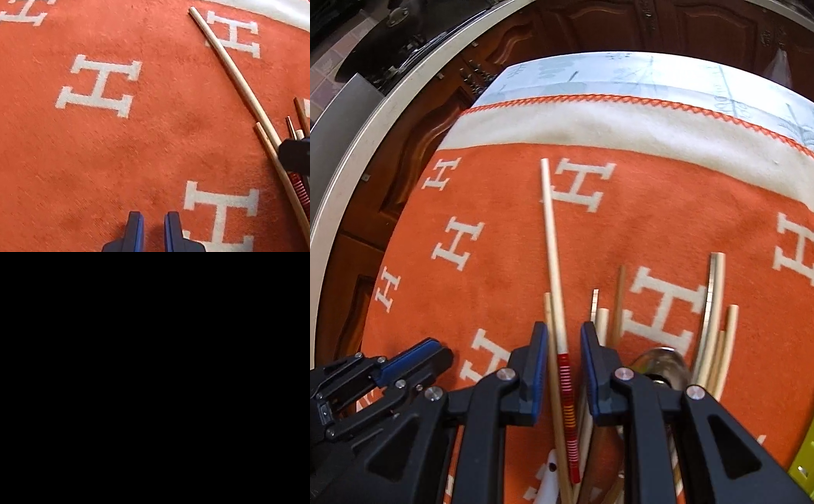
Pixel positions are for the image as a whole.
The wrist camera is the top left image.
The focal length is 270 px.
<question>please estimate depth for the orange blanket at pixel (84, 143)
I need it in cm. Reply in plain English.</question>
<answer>The camera is separated from the orange blanket at pixel (84, 143) by 15.1 centimeters.</answer>
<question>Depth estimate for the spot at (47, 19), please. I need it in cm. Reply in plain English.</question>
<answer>Measured from the camera, the spot at (47, 19) is 19.0 centimeters away.</answer>
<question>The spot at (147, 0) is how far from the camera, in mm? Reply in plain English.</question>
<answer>The distance between the lens and the spot at (147, 0) is 210 millimeters.</answer>
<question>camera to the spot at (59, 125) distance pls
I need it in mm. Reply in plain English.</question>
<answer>In this image, the depth of the spot at (59, 125) is roughly 154 millimeters.</answer>
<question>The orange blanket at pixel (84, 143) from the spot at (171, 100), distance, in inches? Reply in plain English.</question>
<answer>The 3D distance between the orange blanket at pixel (84, 143) and the spot at (171, 100) comes to 2.4 inches.</answer>
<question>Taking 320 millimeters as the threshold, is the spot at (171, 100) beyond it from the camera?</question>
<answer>no</answer>
